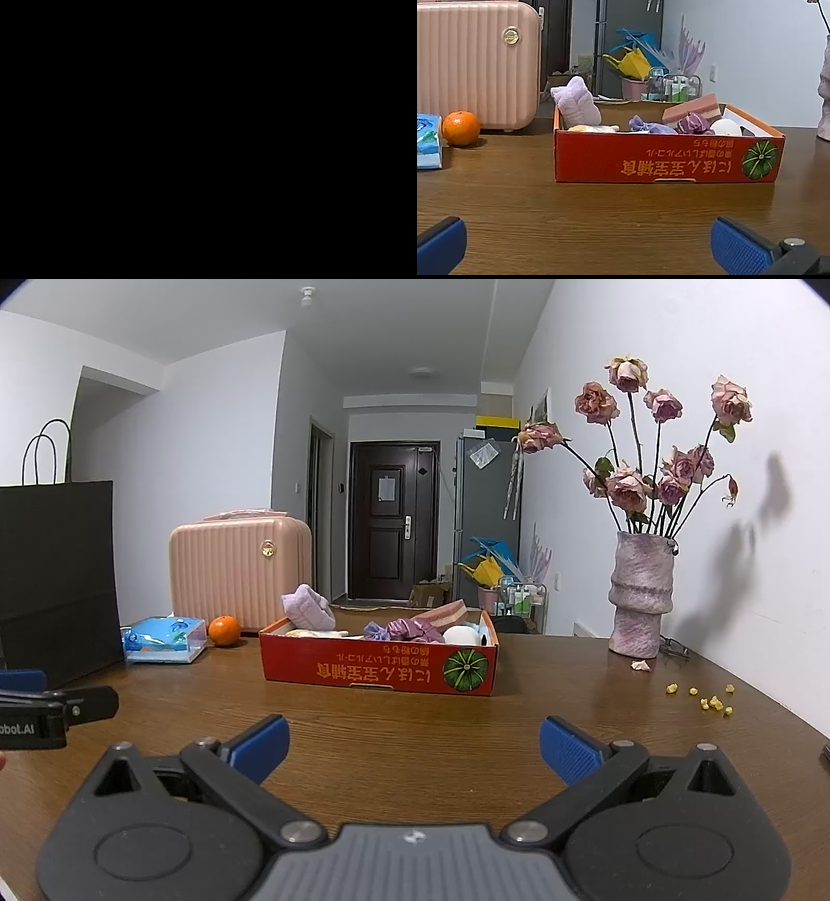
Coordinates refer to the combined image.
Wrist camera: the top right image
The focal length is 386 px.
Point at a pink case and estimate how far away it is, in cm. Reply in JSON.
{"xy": [458, 65], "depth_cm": 64.6}
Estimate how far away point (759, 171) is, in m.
0.513
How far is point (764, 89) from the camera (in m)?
1.532
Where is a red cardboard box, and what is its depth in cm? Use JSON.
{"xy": [664, 162], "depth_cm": 49.9}
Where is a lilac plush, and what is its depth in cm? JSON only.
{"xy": [575, 103], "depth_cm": 55.6}
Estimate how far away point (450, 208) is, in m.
0.409
